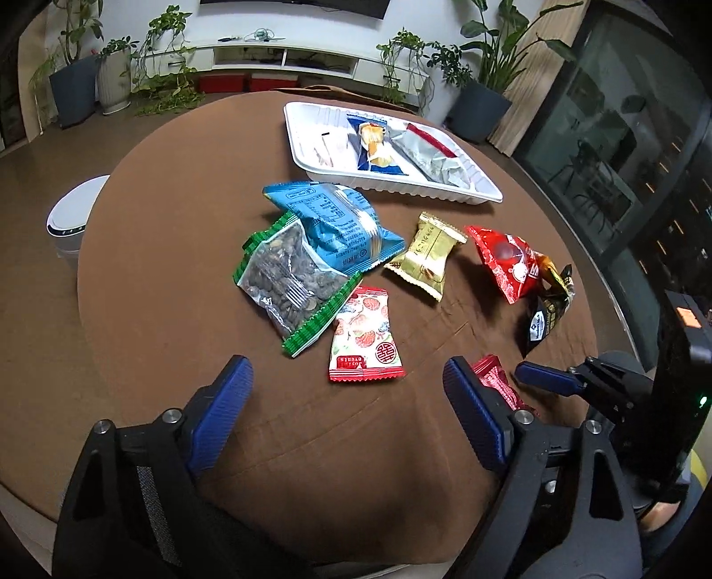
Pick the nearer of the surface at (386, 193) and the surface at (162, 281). That's the surface at (162, 281).
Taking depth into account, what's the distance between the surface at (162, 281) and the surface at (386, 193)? Roughly 268 millimetres in a straight line.
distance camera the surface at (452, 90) About 1815 millimetres from the camera.
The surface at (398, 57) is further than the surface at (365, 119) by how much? The gap is 1246 millimetres.
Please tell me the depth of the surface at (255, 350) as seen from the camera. The depth is 182 millimetres.
